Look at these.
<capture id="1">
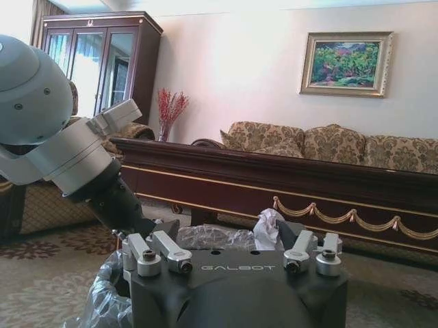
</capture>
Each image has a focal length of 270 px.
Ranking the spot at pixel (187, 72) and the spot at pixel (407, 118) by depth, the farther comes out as the spot at pixel (187, 72).
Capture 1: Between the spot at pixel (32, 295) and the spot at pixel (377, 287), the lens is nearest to the spot at pixel (32, 295).
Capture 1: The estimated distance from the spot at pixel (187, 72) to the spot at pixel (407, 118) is 7.9 feet.
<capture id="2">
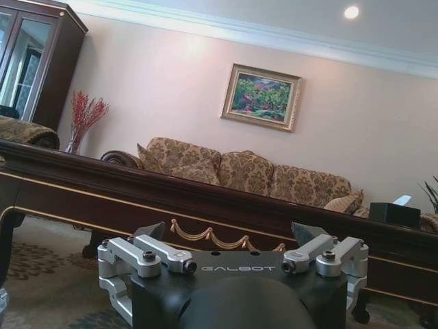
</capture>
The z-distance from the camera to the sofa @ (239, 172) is 8.6 feet.
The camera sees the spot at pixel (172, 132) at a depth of 9.9 feet.
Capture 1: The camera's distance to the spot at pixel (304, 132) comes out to 8.6 feet.
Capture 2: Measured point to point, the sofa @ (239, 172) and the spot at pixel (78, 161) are 6.3 feet apart.
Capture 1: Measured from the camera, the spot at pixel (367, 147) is 7.8 feet away.
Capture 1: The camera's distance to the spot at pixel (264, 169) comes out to 2.7 feet.
